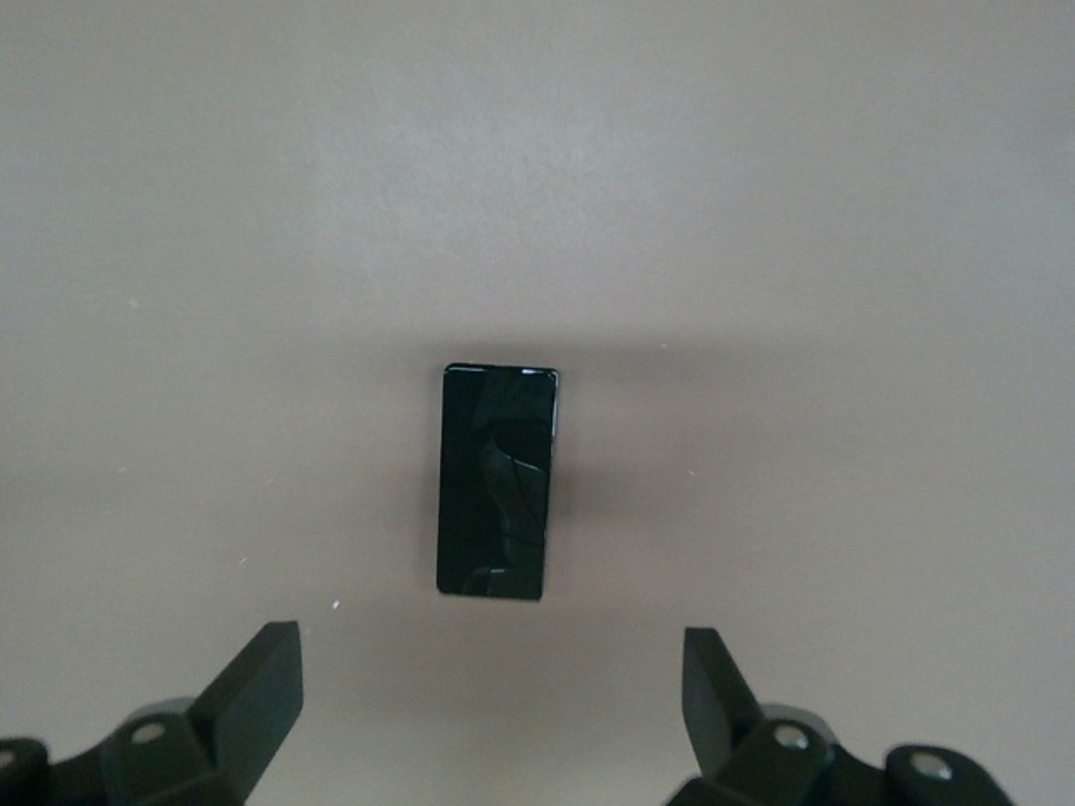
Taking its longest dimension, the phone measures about sixteen centimetres.
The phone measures seven centimetres across.
